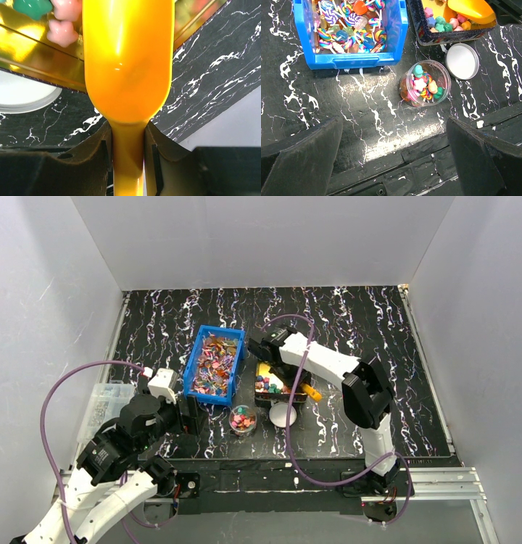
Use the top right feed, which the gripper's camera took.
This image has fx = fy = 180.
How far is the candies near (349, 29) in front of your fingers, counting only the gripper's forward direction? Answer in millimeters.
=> 212 millimeters.
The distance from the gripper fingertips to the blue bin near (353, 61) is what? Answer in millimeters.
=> 178 millimeters.
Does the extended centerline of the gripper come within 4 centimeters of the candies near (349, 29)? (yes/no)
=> No.
